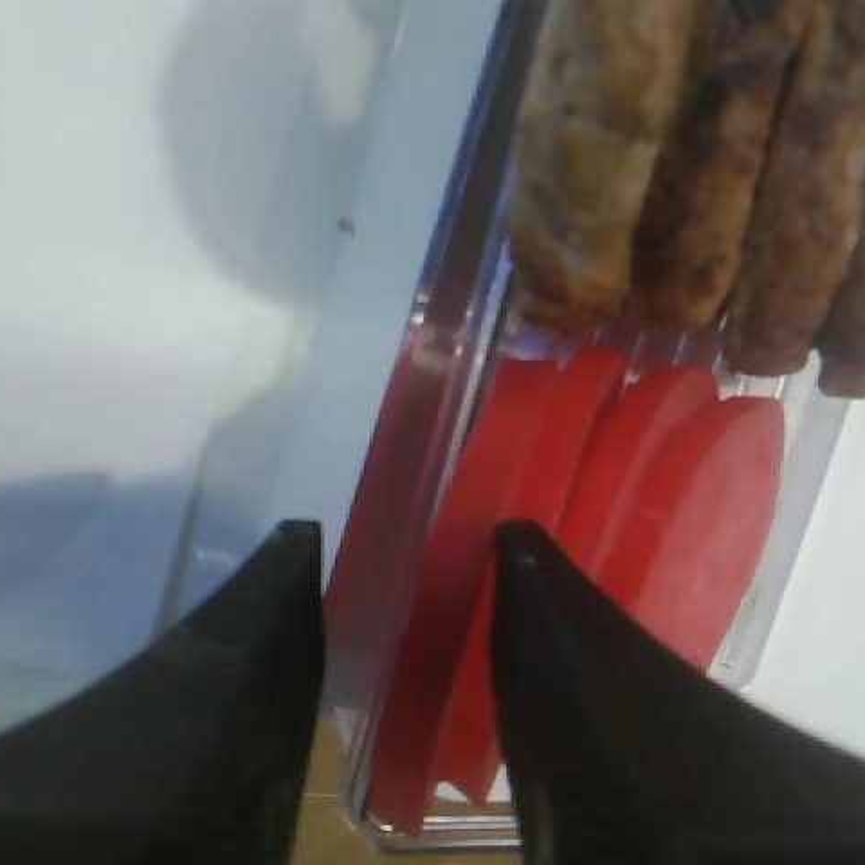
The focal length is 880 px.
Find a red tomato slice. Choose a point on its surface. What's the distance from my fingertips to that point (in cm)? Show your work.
Where the fingertips would meet: at (410, 585), depth ≈ 12.2 cm
Red tomato slice: at (402, 770), depth ≈ 13.5 cm
Forward = object depth - fingertip depth = 13.5 - 12.2 = 1.3 cm
Right of the fingertips ≈ -0.1 cm
Down from the fingertips ≈ 3.1 cm
Total distance = sqrt(forward^2 + right^2 + down^2) = sqrt(1.3^2 + (-0.1)^2 + 3.1^2) = 3.4 cm
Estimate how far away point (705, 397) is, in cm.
16.3
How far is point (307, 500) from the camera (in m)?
0.177
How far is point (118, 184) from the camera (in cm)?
15.1
